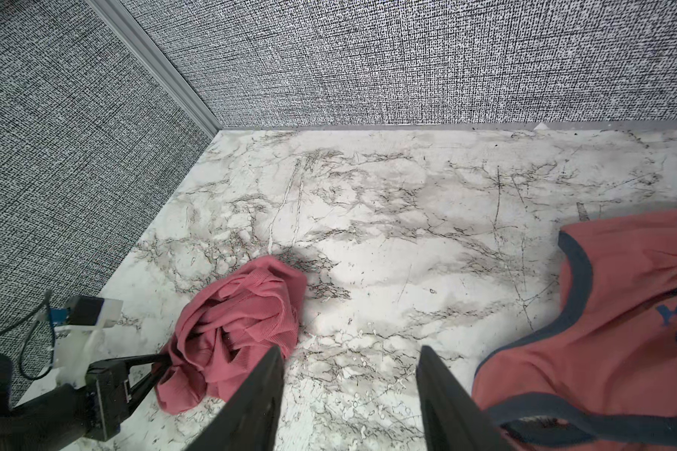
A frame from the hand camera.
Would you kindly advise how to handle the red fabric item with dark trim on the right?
Please grasp it gently by its dark trim and lift it slowly so that it doesn't snag.
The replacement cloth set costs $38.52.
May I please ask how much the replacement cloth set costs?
The replacement cloth set costs $38.52.
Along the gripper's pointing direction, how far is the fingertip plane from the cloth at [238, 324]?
6.9 in
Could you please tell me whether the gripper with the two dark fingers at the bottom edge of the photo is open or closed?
It is open.
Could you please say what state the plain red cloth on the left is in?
Crumpled in a loose heap.
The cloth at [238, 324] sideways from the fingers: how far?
Left by 5.7 in
